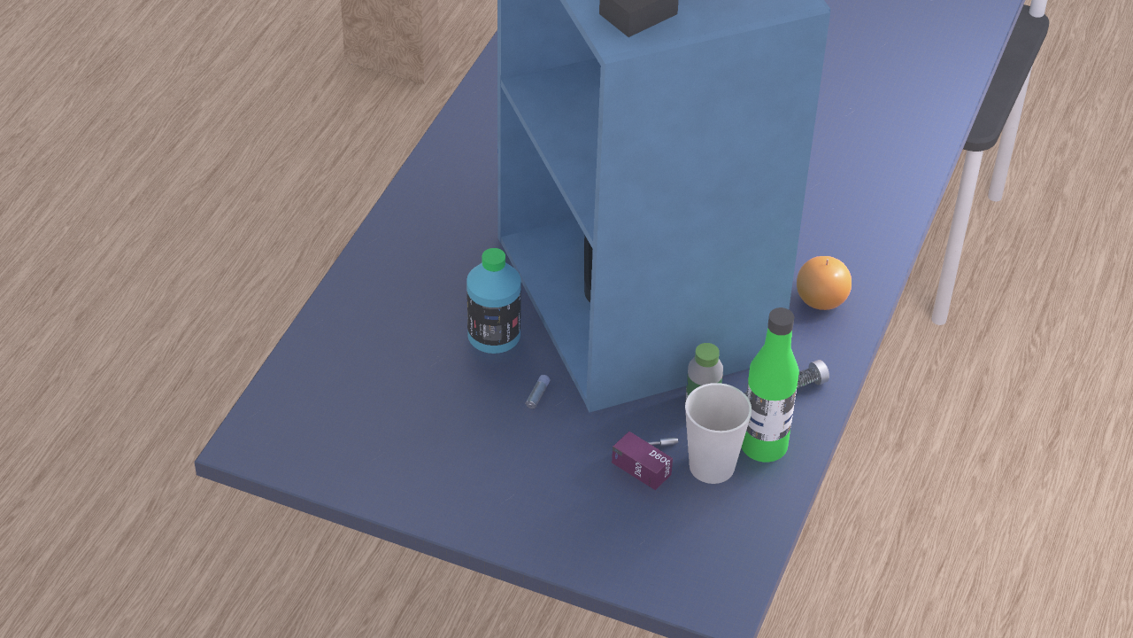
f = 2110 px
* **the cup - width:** 0.07 metres
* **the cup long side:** 0.12 metres
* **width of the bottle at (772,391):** 0.06 metres
